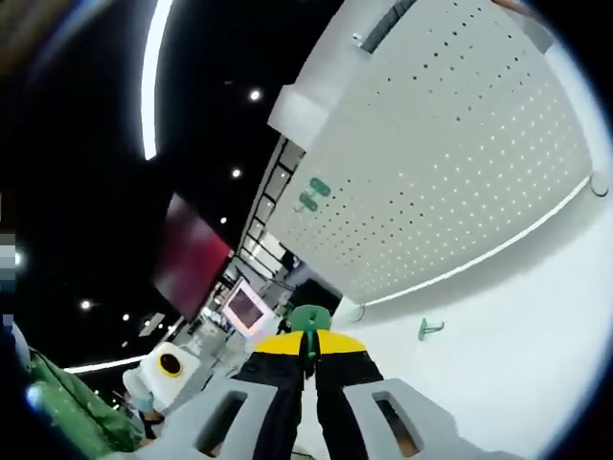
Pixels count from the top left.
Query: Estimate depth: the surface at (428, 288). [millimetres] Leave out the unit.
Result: 377
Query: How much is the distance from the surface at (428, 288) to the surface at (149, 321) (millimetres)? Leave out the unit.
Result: 6032
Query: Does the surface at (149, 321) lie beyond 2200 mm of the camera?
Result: Yes.
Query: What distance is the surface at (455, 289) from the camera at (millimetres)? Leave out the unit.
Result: 301
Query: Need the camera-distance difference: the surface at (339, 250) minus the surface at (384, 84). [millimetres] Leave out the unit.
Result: 263
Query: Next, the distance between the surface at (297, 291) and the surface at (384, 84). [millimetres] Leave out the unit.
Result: 2610
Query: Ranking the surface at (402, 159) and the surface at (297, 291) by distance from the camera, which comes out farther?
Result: surface at (297, 291)
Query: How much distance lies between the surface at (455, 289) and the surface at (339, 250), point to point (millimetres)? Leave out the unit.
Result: 273
